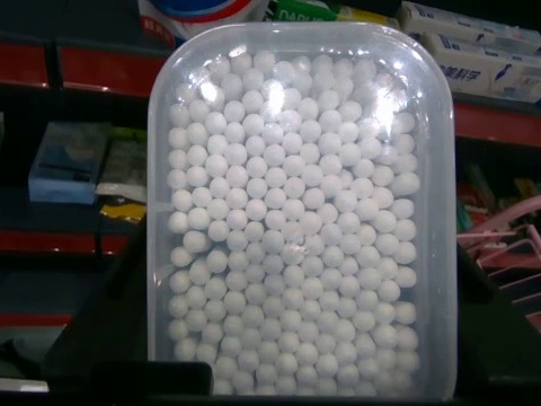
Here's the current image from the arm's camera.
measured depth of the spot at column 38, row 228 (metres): 0.68
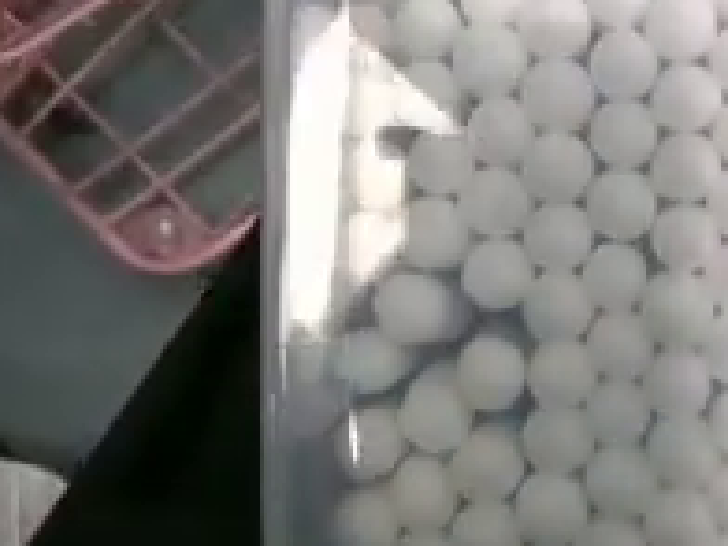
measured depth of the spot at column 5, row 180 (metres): 1.18
